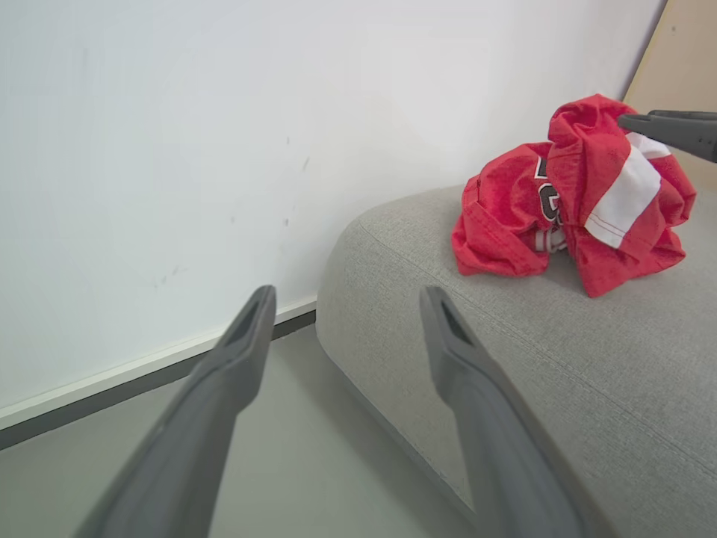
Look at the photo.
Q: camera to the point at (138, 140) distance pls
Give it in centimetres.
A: 40
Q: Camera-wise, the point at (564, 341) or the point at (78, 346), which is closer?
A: point at (564, 341)
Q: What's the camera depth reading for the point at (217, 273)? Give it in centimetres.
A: 56
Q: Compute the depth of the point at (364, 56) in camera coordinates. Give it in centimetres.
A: 54
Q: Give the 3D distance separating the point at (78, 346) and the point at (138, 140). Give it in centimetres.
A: 29
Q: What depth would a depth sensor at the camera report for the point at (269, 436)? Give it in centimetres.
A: 54
